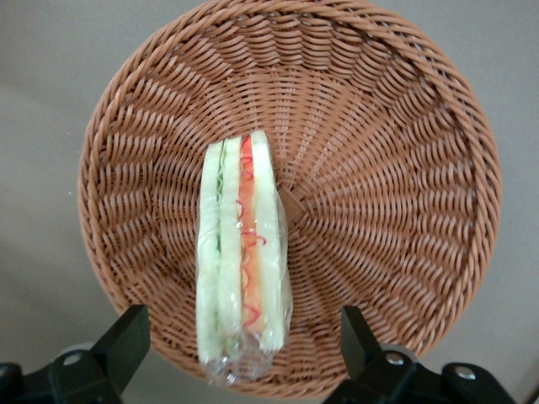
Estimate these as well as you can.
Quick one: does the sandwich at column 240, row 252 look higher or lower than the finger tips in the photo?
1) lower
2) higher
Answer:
2
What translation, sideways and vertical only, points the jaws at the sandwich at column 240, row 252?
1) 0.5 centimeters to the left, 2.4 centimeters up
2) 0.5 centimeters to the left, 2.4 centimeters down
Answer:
1
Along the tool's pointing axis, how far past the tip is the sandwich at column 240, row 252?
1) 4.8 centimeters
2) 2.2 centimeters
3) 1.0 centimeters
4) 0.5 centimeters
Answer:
2
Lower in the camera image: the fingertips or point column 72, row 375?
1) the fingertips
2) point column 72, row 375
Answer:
2
